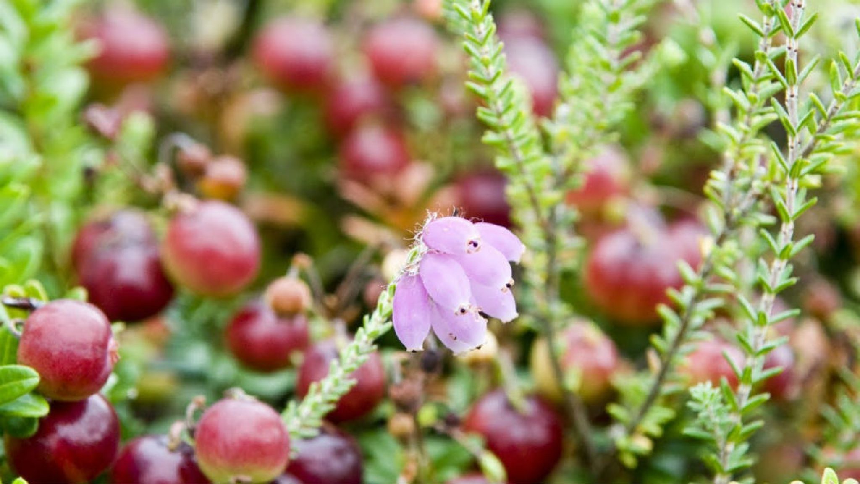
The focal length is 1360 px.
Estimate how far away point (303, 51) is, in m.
0.228
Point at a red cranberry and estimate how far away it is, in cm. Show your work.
Position in the image: (636, 273)
Edges: (593, 299), (690, 238)
Apparent span = sqrt((690 - 593)**2 + (299 - 238)**2) = 115 px
Physical span ~ 1.6 cm
Depth = focal length * physical span / apparent span = 1360 * 1.6 / 115 = 18.9 cm
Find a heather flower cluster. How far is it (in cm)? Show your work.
Position in the image: (457, 283)
Edges: (410, 349), (498, 225)
Apparent span = sqrt((498 - 410)**2 + (349 - 225)**2) = 152 px
Physical span ~ 1.4 cm
Depth = focal length * physical span / apparent span = 1360 * 1.4 / 152 = 12.5 cm
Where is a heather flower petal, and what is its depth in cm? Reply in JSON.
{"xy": [412, 312], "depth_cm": 12.2}
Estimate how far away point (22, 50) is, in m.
0.189
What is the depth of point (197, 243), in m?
0.170
